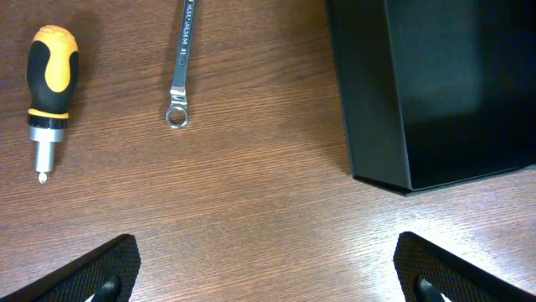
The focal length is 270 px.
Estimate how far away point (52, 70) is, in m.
0.193
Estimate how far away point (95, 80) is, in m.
0.223
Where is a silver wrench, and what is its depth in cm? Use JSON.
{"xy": [179, 101], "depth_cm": 22.3}
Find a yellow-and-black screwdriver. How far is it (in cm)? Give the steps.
Position in the image: (53, 58)
Endpoints: (52, 25), (52, 169)
Apparent size = 169 - 25 = 144 px
Actual size ~ 10.9 cm
Distance from the camera = focal length * actual size / apparent size = 270 * 10.9 / 144 = 20.4 cm
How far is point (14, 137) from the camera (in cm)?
21.9
